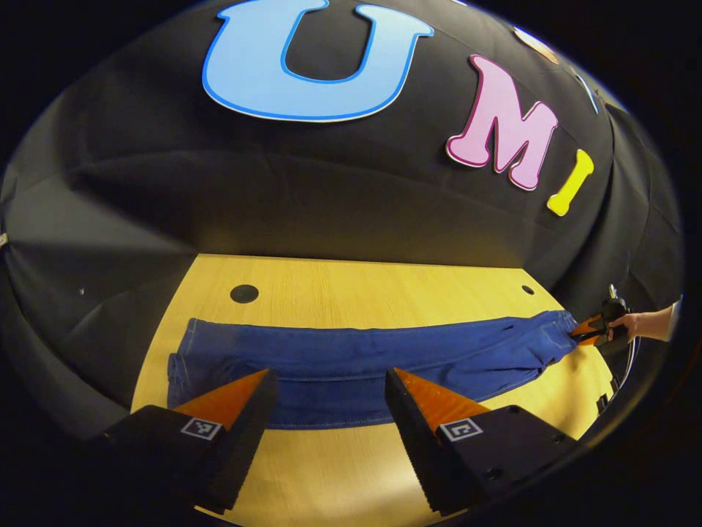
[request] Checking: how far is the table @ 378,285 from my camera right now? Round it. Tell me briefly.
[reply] Estimated at 49 cm.
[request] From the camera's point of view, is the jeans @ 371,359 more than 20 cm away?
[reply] yes
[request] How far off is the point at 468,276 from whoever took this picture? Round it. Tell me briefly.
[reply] Somewhere near 60 cm.
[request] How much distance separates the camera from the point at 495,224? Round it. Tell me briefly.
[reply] Roughly 49 cm.
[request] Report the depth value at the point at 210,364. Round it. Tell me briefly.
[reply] 26 cm from the camera.
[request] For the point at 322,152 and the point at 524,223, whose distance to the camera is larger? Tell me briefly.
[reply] That would be the point at 524,223.
